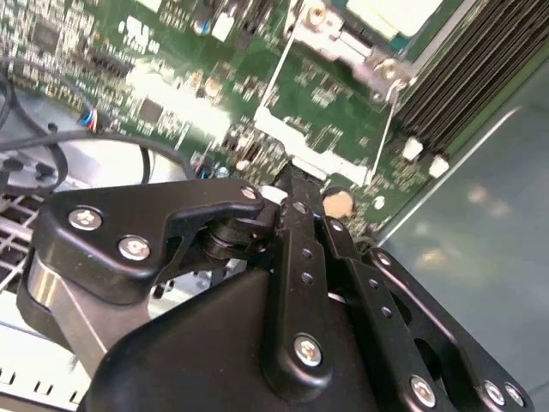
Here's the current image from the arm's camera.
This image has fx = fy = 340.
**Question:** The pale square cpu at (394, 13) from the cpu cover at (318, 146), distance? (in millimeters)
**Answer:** 75 mm

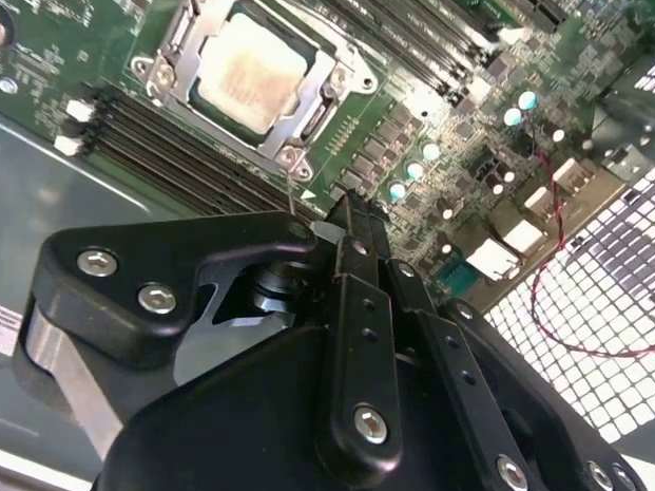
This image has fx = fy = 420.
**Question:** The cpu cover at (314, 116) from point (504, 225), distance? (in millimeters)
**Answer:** 110 mm

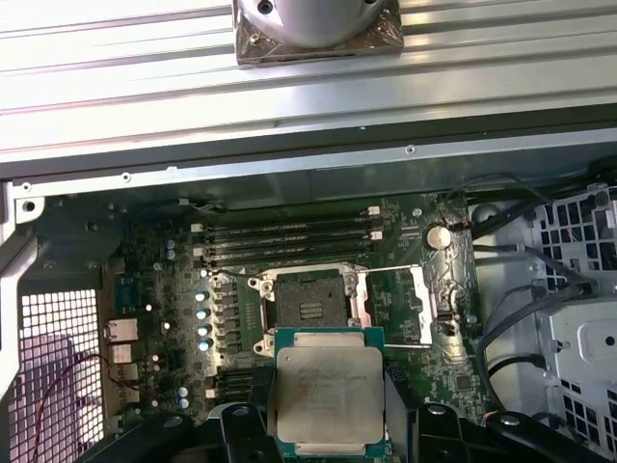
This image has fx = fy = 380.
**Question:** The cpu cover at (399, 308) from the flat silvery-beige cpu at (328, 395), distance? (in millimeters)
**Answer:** 181 mm

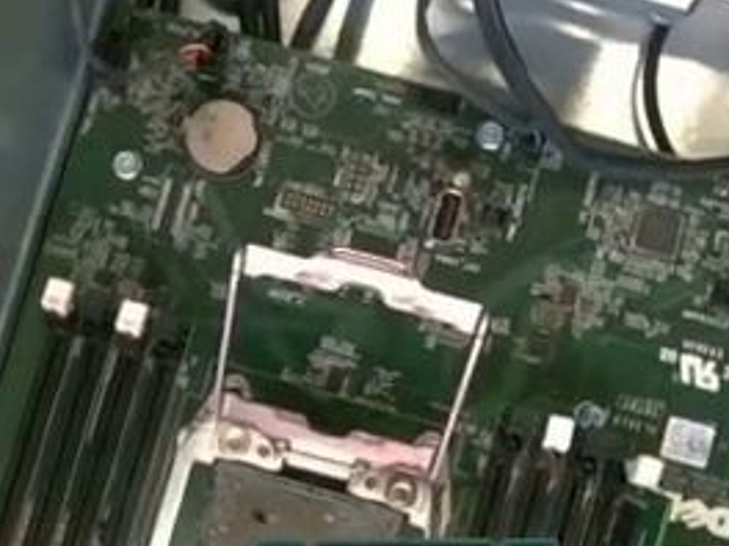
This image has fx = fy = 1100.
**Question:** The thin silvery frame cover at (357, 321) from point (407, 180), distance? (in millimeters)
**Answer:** 41 mm

